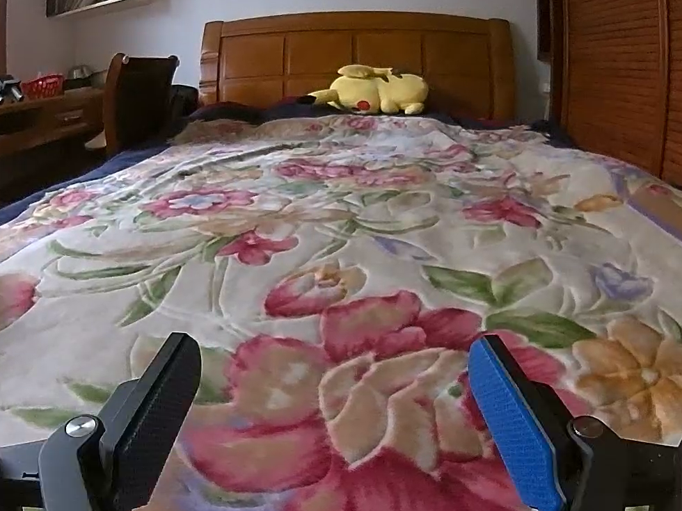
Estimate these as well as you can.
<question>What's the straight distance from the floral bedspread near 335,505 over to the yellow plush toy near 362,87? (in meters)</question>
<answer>1.590m or so.</answer>
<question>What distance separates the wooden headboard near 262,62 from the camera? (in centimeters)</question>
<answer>It's 182.4cm away.</answer>
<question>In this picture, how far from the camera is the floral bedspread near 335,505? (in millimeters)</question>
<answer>Somewhere near 192mm.</answer>
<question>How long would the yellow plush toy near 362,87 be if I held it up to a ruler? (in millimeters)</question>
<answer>around 381mm</answer>
